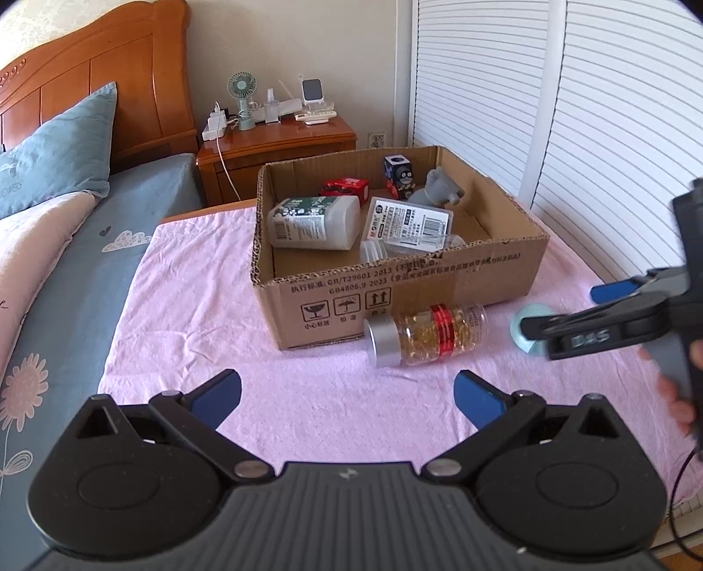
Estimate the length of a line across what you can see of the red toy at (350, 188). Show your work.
True span ≈ 5.6 cm
Opposite edges: (324, 182), (368, 193)
Span in pixels = sqrt((368 - 324)^2 + (193 - 182)^2) = 45 px
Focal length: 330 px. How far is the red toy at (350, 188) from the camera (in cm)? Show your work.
Depth = focal length * true span / span in pixels = 330 * 5.6 / 45 = 41.1 cm
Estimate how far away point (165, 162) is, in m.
0.848
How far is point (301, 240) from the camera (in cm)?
31.1
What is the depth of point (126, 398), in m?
0.231
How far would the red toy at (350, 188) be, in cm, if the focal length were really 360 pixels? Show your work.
Depth = focal length * true span / span in pixels = 360 * 5.6 / 45 = 44.8 cm
